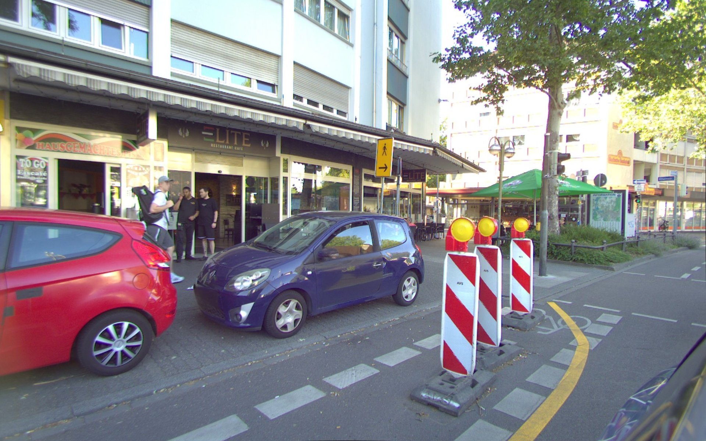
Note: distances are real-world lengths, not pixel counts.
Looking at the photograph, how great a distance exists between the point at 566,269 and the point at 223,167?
9.70 m

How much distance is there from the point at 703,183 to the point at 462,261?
40988 mm

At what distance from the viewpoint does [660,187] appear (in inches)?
1120

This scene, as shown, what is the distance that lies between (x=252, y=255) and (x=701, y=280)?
9.89 meters

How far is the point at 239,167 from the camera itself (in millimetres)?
10853

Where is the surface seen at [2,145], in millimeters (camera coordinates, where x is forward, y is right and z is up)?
(6891, -6533, 1281)

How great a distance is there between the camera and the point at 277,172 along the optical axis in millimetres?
11105

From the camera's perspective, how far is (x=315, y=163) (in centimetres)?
1212

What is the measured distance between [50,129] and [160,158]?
208cm

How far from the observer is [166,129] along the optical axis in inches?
348

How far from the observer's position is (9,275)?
283cm

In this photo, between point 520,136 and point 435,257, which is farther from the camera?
point 520,136

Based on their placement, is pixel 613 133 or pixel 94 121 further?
pixel 613 133

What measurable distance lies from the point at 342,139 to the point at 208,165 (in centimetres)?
417

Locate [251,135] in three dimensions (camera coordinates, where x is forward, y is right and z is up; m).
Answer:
(10.29, -2.73, 2.19)

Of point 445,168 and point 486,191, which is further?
point 445,168

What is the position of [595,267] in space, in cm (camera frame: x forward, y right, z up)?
(992, 671, -133)

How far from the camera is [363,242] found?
571cm

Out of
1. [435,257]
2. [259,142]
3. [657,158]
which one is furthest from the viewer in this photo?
[657,158]

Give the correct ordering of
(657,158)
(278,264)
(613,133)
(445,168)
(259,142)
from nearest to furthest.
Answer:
(278,264)
(259,142)
(445,168)
(613,133)
(657,158)

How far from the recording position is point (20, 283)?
2.83m

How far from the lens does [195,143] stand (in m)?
9.28

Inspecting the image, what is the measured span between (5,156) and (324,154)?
7941 millimetres
